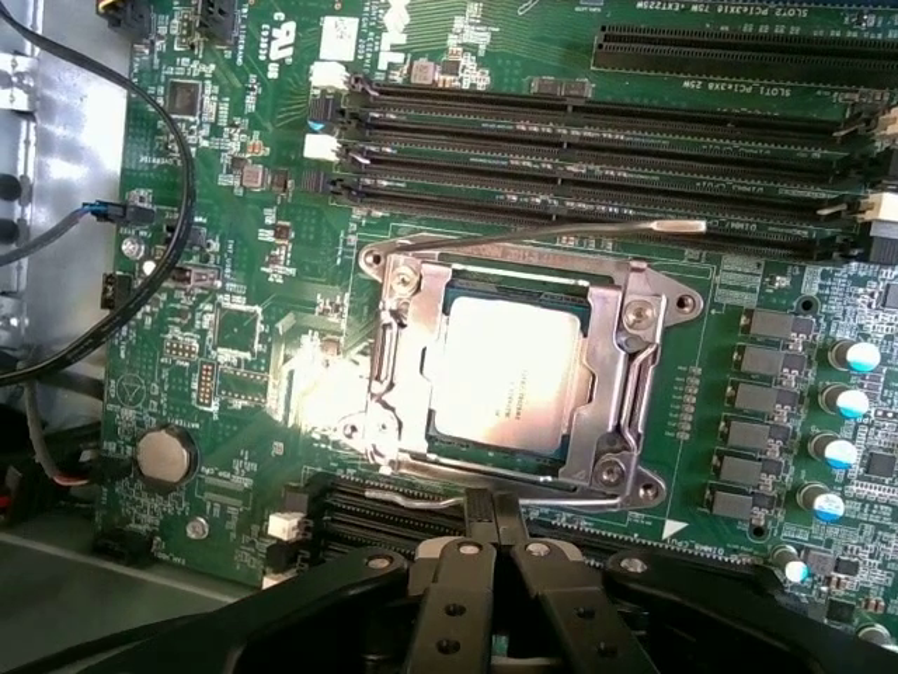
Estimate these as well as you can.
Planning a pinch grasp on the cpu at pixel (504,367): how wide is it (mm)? ~40 mm
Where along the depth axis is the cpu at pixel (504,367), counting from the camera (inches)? ~6.4 in
